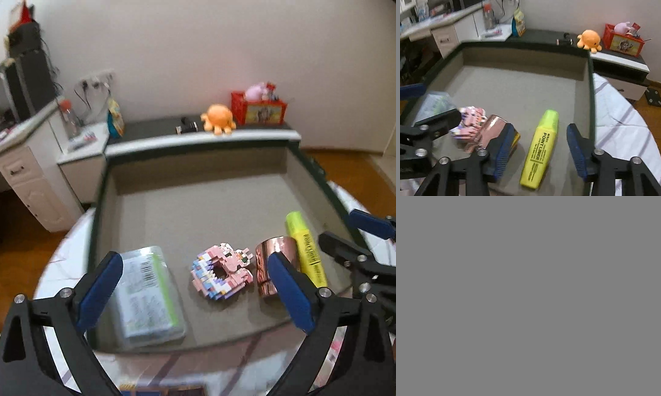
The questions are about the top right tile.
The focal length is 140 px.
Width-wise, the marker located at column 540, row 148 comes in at 2.5 cm.
